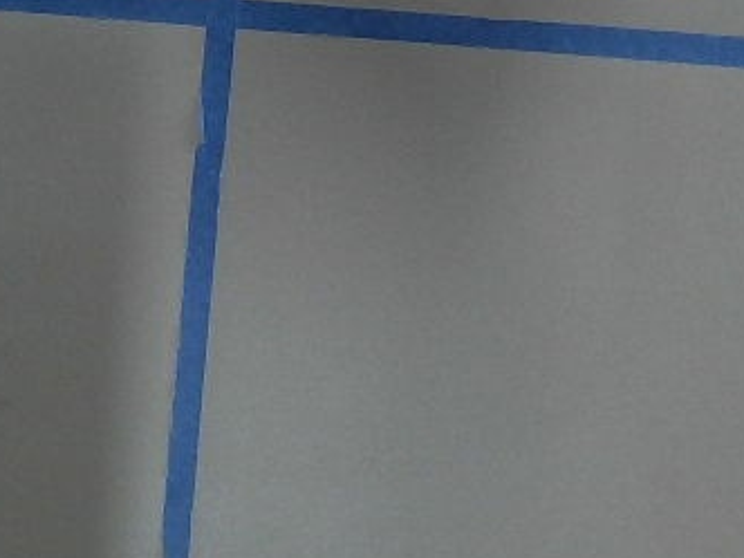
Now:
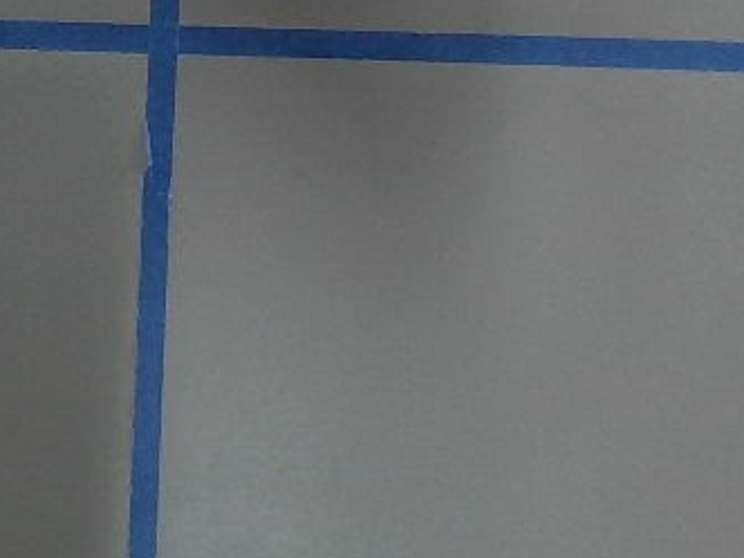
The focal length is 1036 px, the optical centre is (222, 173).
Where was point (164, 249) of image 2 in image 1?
[213, 229]
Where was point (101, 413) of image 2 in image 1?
[141, 392]
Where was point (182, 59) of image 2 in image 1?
[241, 33]
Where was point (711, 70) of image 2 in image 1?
out of view
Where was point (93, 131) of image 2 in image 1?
[145, 104]
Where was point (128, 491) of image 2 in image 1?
[165, 473]
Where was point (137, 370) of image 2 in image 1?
[180, 351]
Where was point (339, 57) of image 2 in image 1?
[403, 39]
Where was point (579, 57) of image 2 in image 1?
[651, 51]
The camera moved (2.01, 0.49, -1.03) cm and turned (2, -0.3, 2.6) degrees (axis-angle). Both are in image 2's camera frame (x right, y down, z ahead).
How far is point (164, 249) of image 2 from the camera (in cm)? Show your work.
In image 1: (213, 229)
Lens distortion: small
Without the rotation = (213, 229) rotated by (-2, 0.3, -2.6) degrees = (222, 266)
Disparity in x = 222 - 164 = 58 px
Pixels from centre = 222 - 222 = 0 px
Depth = (focal length * move right - pixels from centre * move ahead) / disparity = (1036 * 2.01 - 0 * (-1.03)) / 58 = (2082.36 - 0) / 58 = 2082.36 / 58 = 35.9 cm
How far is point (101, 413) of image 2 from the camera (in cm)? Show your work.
In image 1: (141, 392)
Lens distortion: small
Without the rotation = (141, 392) rotated by (-2, 0.3, -2.6) degrees = (157, 433)
Disparity in x = 157 - 101 = 56 px
Pixels from centre = 157 - 222 = -65 px
Depth = (focal length * move right - pixels from centre * move ahead) / disparity = (1036 * 2.01 - (-65) * (-1.03)) / 56 = (2082.36 - 66.95) / 56 = 2015.41 / 56 = 36.0 cm
